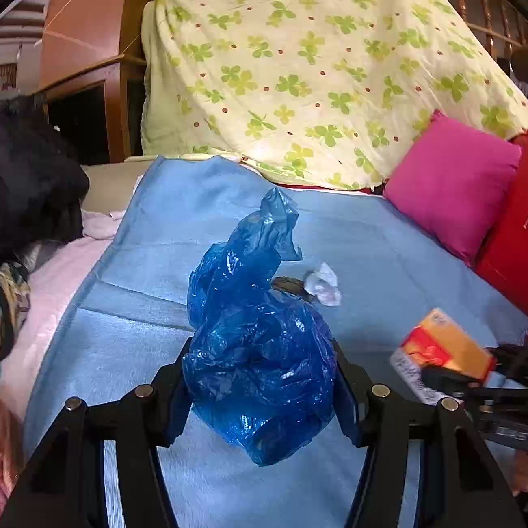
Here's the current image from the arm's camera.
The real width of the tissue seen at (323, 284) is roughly 56 mm.
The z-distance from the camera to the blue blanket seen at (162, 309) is 290 mm.
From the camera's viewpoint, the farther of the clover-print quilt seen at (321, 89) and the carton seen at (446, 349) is the clover-print quilt.
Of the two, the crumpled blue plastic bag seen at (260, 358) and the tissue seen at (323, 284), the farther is the tissue.
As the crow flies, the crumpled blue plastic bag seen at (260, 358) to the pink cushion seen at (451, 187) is 600 mm.
